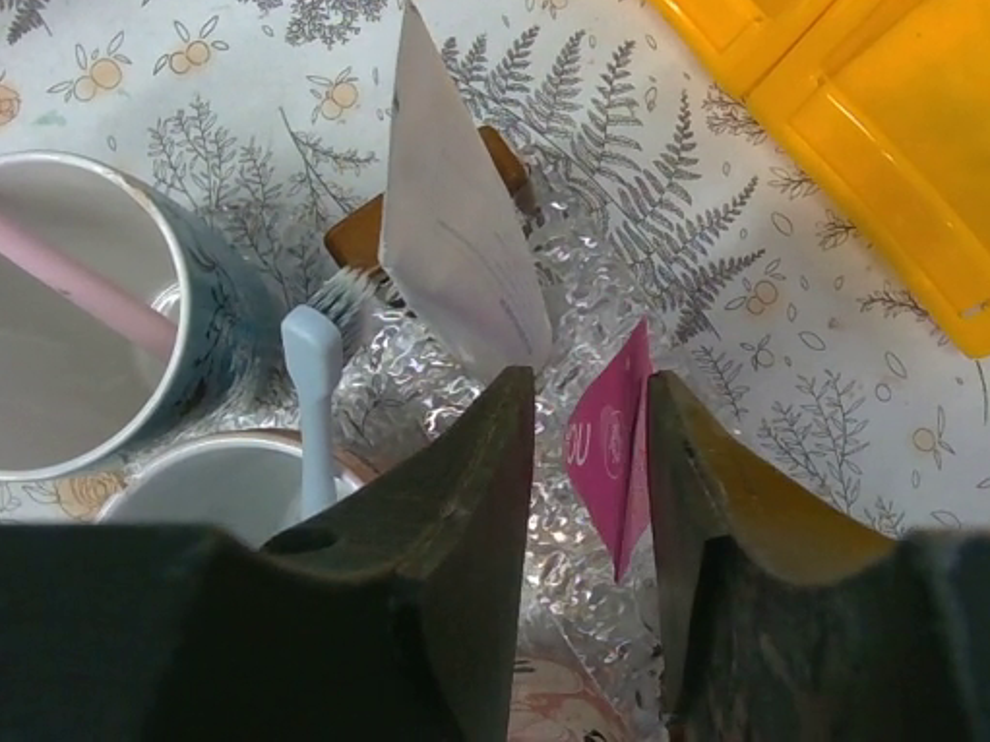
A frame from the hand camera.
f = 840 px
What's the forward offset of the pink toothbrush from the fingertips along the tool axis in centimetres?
6.8 centimeters in the pointing direction.
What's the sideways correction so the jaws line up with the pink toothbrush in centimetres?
That's 15.0 centimeters left.
